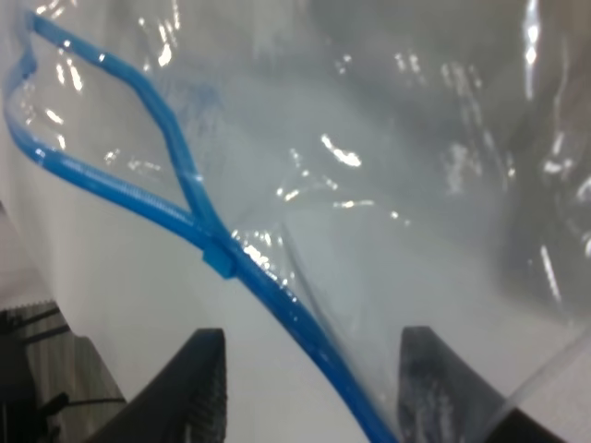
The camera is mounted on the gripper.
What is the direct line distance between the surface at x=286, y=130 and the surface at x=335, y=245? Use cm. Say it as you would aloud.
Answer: Five centimetres
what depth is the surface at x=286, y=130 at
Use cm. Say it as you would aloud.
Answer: Twenty centimetres
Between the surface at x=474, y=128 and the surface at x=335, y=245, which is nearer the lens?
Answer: The surface at x=474, y=128
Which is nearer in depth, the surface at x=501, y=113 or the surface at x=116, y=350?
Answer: The surface at x=501, y=113
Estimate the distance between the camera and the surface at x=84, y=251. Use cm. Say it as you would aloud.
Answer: Forty centimetres
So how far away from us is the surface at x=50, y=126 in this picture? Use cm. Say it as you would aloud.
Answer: Forty-three centimetres
